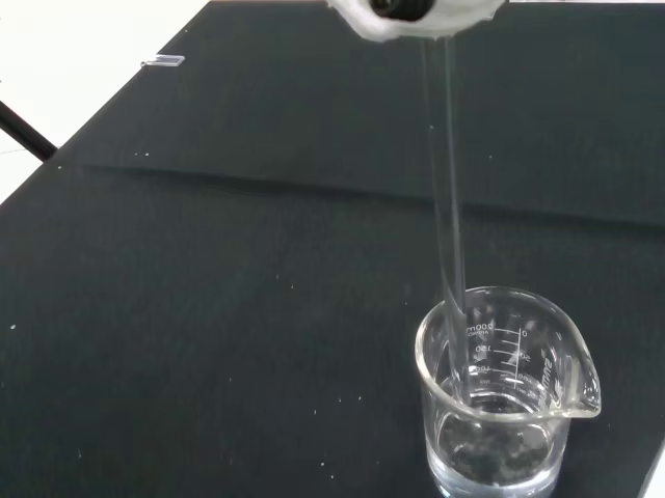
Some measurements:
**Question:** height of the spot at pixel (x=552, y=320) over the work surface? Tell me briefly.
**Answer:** Its height is 92 millimetres.

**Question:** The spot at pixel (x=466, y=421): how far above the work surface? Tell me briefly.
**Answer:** Its height is 85 millimetres.

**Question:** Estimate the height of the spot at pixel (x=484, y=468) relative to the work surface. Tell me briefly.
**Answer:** It's 43 millimetres up.

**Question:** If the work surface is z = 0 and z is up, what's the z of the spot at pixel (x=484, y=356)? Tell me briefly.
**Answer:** Its height is 52 millimetres.

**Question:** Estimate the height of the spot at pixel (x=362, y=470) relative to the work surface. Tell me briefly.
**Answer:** Its height is 0 millimetres.

